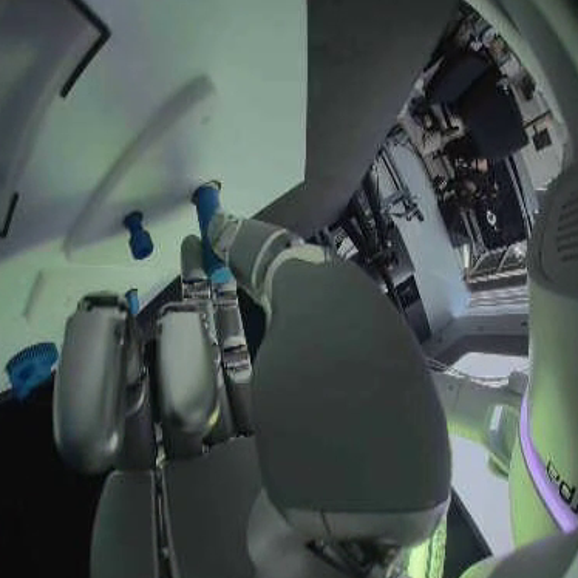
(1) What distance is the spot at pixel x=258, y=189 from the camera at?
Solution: ~18.1 centimetres
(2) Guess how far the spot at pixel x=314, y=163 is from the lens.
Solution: ~20.5 centimetres
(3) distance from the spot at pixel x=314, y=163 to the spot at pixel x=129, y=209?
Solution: ~17.5 centimetres
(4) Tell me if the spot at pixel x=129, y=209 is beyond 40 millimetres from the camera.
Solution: yes
